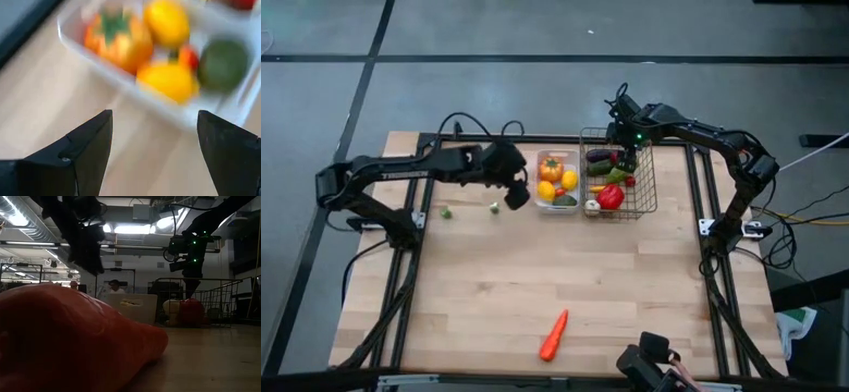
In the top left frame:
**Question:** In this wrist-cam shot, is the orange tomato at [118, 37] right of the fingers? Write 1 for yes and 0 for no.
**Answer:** 0

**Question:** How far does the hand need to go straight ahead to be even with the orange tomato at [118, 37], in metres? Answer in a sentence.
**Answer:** Measured along the approach axis, the fingertips are short of the orange tomato at [118, 37] by 0.119 metres.

